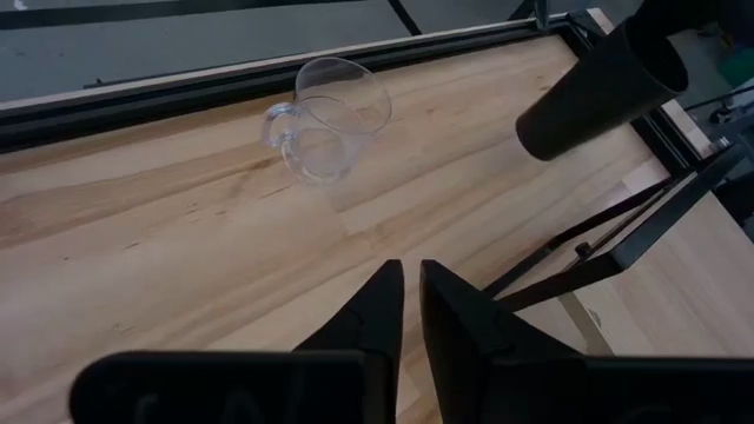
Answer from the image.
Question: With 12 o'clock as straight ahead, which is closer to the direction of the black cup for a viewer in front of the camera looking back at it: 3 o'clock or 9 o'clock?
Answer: 9 o'clock

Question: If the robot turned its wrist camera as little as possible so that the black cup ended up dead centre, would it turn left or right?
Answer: right

